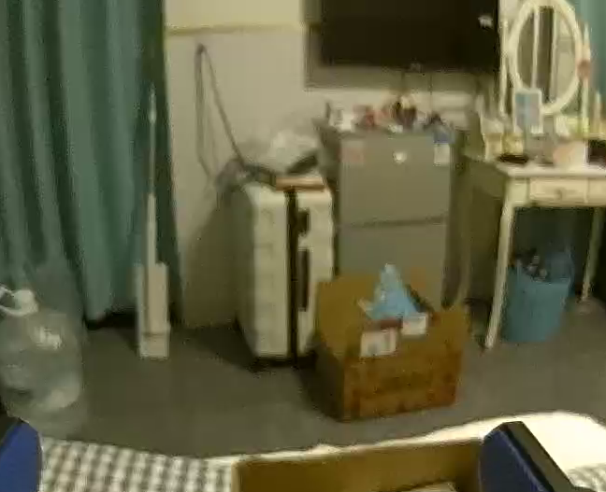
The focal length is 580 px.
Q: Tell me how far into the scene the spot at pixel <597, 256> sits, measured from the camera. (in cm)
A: Around 239.0 centimeters.
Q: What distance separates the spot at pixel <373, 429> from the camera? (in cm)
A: Roughly 165.9 centimeters.
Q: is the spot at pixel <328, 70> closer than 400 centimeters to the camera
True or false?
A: true
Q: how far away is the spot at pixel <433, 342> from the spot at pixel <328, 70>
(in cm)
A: Looks like 104.8 centimeters.
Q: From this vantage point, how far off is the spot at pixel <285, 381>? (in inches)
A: Somewhere near 75.2 inches.
